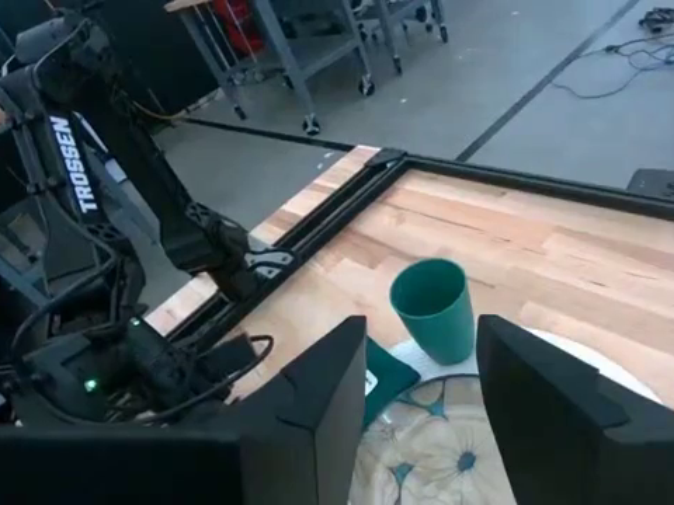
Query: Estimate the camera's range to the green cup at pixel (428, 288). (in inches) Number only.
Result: 19.0
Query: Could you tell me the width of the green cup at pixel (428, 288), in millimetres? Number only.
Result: 67
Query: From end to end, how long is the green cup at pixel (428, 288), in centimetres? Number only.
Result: 11.0
